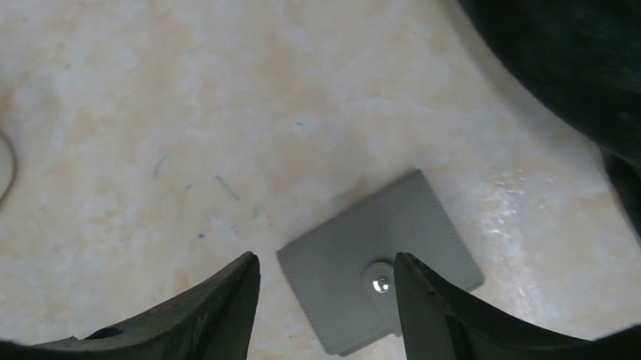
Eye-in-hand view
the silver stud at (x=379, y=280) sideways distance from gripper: Right: 2.8 cm.
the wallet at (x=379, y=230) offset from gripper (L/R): Right: 2.8 cm.
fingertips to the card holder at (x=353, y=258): 8.2 cm.
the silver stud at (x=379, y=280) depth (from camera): 22.3 cm.
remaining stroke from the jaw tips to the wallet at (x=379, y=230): 5.5 cm.
